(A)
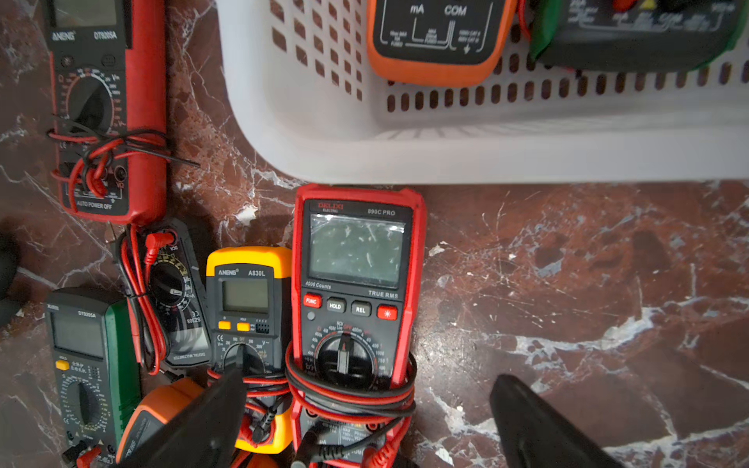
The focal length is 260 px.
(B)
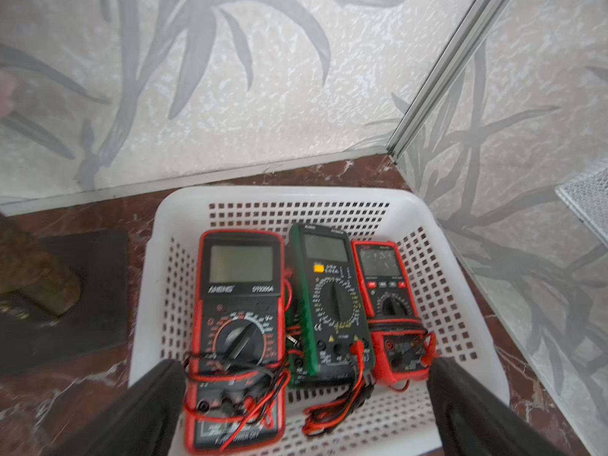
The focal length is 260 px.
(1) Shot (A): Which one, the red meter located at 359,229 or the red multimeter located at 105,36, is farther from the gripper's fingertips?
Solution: the red multimeter
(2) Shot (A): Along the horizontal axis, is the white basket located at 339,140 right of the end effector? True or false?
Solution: false
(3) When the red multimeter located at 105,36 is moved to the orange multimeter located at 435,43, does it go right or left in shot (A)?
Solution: right
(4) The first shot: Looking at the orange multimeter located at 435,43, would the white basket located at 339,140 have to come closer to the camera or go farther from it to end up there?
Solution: farther
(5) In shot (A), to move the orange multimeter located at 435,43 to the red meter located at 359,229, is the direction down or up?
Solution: down
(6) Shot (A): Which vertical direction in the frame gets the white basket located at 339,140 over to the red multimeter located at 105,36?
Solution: up
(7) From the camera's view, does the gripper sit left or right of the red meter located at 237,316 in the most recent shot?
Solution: right
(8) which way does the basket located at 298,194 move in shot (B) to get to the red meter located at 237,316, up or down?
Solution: down
